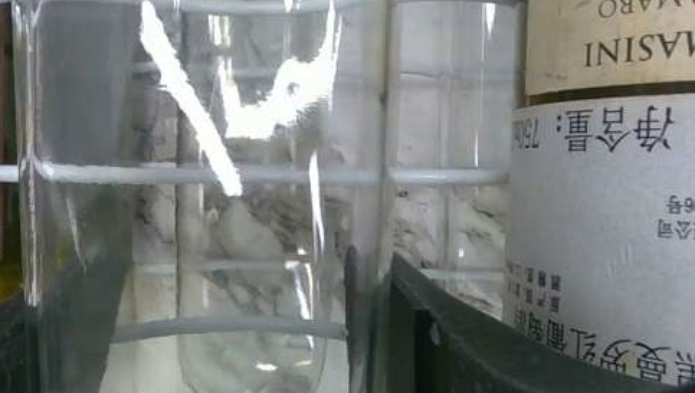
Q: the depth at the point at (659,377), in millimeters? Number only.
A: 101
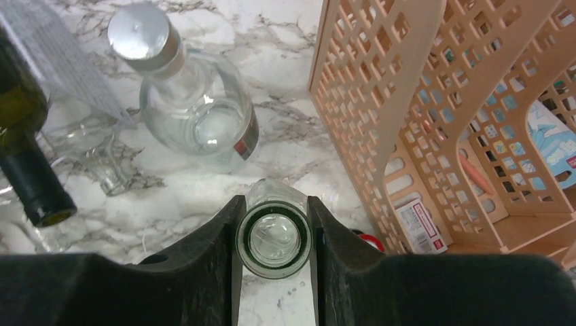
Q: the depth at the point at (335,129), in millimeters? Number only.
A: 357
